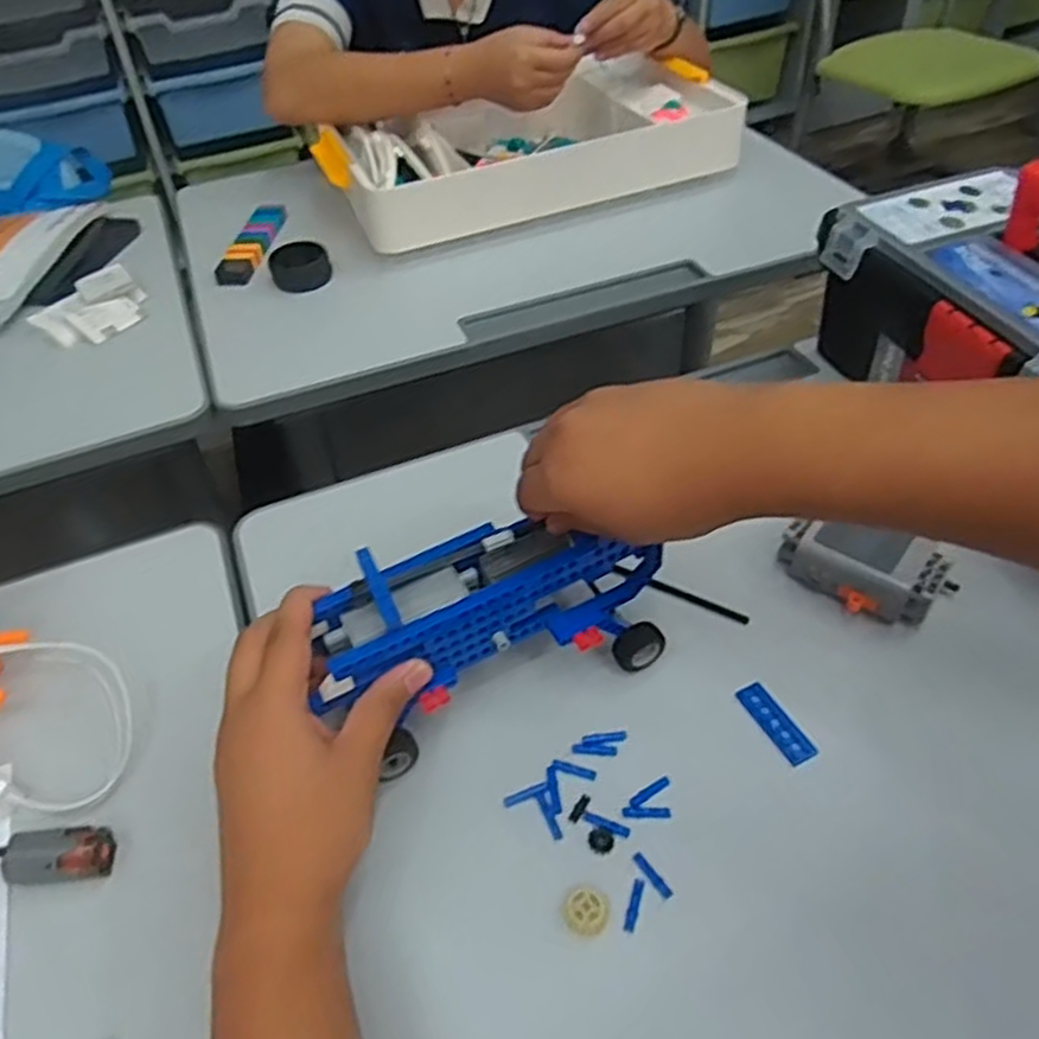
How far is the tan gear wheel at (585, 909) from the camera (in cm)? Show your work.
Edge pixels: (585, 886), (585, 937)
Actual span ≈ 2.4 cm
Span in the image = 937 - 886 = 51 px
Focal length ≈ 840 px
Depth = focal length × actual span / span in the image = 840 × 2.4 / 51 = 39.5 cm
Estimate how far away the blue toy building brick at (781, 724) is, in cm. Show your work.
Edge pixels: (745, 686), (807, 761)
Actual span ≈ 5.3 cm
Span in the image = √((807 - 745)² + (761 - 686)²) = 97 px
Depth = focal length × actual span / span in the image = 840 × 5.3 / 97 = 45.9 cm
